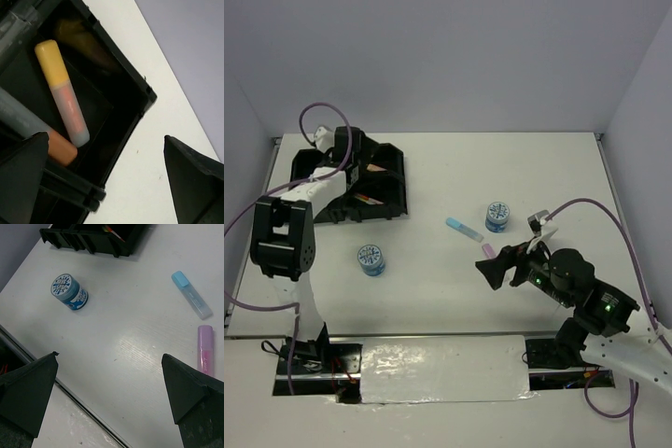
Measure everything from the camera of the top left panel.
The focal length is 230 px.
> Set the gripper width for the yellow-capped marker at (x=64, y=99): how wide is it?
approximately 2.2 cm
> how big is the yellow-capped marker at (x=64, y=99) lengthwise
approximately 11.9 cm
